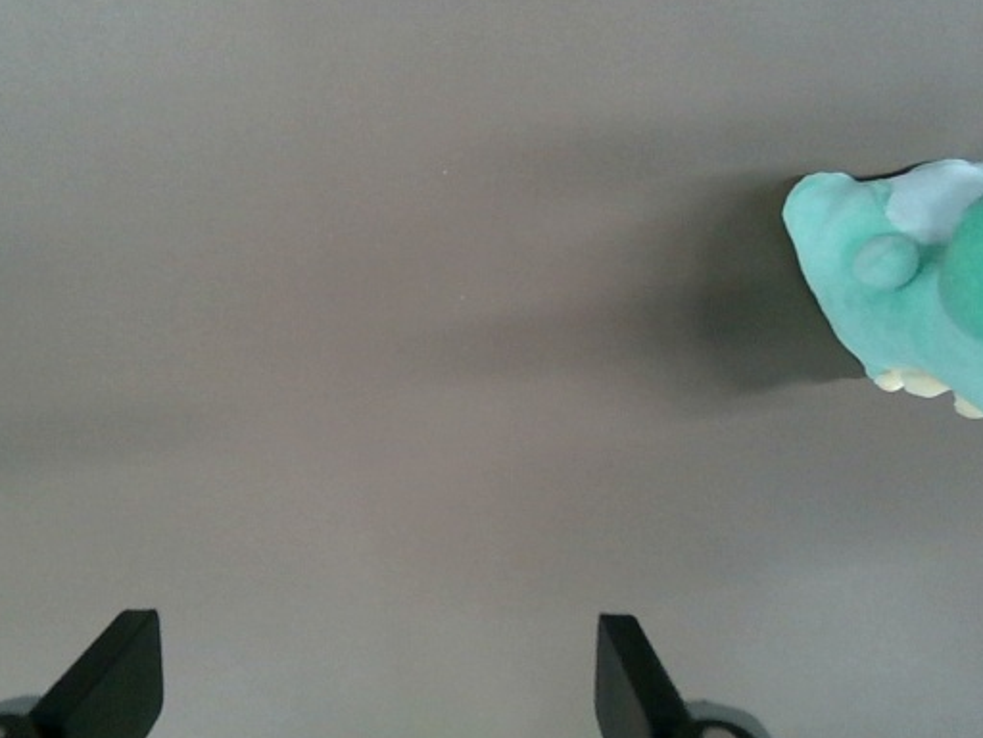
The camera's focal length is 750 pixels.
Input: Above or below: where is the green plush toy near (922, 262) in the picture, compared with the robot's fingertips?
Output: Above.
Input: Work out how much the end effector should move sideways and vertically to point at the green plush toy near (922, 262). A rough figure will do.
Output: 22 cm to the right; 8 cm up.
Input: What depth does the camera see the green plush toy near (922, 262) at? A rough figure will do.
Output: 32 cm.
